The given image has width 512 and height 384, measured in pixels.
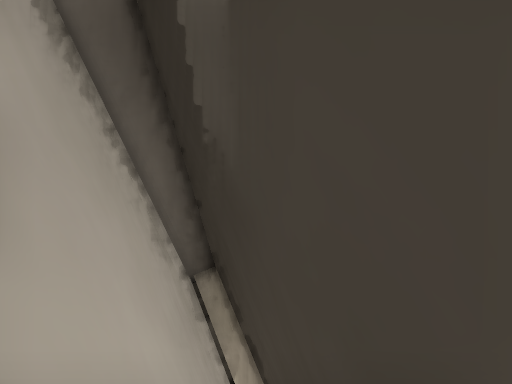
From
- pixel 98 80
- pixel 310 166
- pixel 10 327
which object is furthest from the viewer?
pixel 98 80

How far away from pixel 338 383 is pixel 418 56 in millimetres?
283

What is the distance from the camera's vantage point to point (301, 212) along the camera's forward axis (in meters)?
0.245

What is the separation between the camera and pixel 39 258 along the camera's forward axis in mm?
178

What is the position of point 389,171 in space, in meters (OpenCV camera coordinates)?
(0.040, -0.006, 0.133)

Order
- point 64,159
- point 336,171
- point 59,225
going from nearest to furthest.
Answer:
1. point 336,171
2. point 59,225
3. point 64,159

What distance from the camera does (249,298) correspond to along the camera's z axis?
31.88 inches

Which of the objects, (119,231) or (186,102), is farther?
(186,102)

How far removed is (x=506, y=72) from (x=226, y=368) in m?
1.875

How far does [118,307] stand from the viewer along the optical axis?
11.29 inches

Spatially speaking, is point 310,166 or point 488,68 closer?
point 488,68

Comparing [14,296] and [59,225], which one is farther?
[59,225]

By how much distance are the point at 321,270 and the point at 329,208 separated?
65mm

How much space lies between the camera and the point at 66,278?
0.202 meters

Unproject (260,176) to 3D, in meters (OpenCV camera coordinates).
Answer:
(0.003, -0.011, 0.313)

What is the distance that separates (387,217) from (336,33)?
60mm

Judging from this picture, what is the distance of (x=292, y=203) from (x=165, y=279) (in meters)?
0.502

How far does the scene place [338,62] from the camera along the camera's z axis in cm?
13.8

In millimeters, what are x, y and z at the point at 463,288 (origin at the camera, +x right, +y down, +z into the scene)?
(55, 26, 118)

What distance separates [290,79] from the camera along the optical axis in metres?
0.183

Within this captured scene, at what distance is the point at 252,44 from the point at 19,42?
18.5cm

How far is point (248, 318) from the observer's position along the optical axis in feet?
3.488

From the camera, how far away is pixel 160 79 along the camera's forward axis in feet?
2.877
